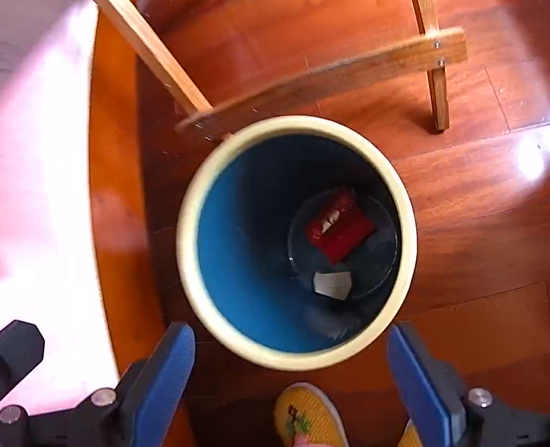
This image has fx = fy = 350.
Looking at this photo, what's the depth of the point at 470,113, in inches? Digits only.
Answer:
18.0
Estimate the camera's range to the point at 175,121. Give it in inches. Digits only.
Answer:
26.8
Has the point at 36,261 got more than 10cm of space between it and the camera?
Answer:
Yep
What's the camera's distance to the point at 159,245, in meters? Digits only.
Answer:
0.671
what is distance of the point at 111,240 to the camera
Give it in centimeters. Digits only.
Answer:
45.3
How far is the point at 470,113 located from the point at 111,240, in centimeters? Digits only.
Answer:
56.5
